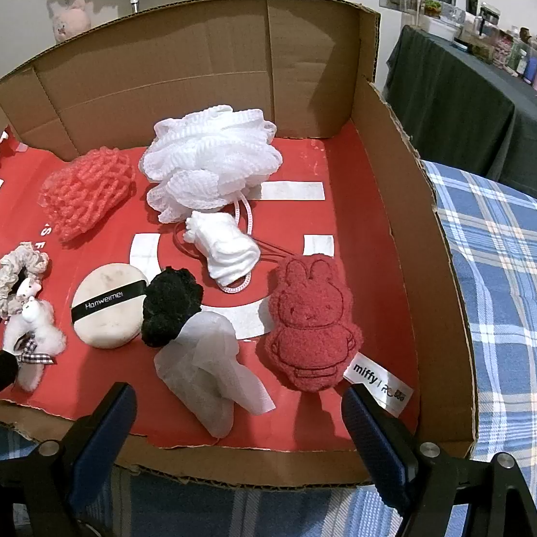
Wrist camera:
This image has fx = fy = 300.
Wiping the photo from its right edge toward its left edge, which gets reached sooner, the red bunny plush or the black scrunchie?
Options: the red bunny plush | the black scrunchie
the red bunny plush
After setting the jaws for the black scrunchie and then reaching for the white bath pouf, is the jaw gap too wide or too narrow?
Options: too wide | too narrow
too narrow
If the white bath pouf tows the beige powder puff behind it, which way is the pair heading in the image, left or right?
Options: left | right
right
Is the black scrunchie's pixel x-coordinate greater than half the image width?
Options: yes | no
no
If a gradient fades the image to black at its top edge, which of the beige powder puff or the white bath pouf would be dimmed more?
Options: the white bath pouf | the beige powder puff
the white bath pouf
Moving the white bath pouf only sideways to close the gap with the red bunny plush, does it go left or right?
Options: right | left
right
